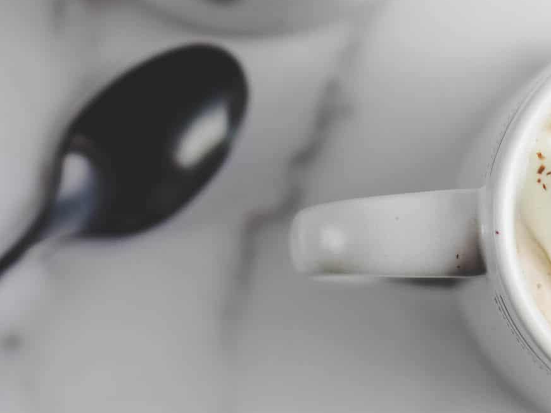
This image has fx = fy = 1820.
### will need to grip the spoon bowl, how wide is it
Around 3.4 cm across.

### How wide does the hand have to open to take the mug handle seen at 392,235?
That'd be about 1.6 cm.

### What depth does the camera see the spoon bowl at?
Looks like 43.2 cm.

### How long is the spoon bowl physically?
5.5 cm.

